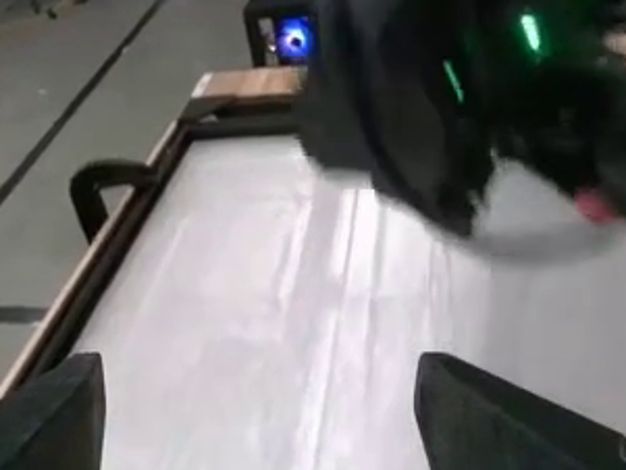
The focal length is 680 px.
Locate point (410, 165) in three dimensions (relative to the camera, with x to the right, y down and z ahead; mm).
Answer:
(36, -26, 268)

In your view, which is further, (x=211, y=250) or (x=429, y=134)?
(x=211, y=250)

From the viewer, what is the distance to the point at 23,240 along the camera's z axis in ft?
7.396

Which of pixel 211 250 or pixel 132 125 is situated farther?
pixel 132 125

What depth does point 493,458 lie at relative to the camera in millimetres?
86

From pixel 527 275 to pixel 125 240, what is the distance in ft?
1.175

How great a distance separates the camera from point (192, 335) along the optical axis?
1.760 feet

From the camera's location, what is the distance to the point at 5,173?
267.9cm

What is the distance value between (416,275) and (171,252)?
226mm

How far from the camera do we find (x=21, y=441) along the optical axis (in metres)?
0.068

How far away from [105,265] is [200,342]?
0.468ft

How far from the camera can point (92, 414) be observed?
0.090 m

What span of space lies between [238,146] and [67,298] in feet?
0.950

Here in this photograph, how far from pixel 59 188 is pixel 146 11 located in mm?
1941

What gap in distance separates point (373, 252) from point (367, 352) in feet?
0.375

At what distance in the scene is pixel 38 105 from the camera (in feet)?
10.495

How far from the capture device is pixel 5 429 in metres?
0.071

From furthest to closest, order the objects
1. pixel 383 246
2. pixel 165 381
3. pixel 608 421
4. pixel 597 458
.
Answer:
1. pixel 383 246
2. pixel 165 381
3. pixel 608 421
4. pixel 597 458

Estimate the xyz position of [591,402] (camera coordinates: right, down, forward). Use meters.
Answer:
(0.171, 0.105, 0.448)

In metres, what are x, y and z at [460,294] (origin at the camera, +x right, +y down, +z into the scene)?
(0.110, 0.046, 0.539)

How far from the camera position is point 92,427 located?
0.091 meters

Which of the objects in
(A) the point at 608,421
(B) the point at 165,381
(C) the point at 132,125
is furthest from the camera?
(C) the point at 132,125

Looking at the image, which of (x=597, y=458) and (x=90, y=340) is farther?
(x=90, y=340)
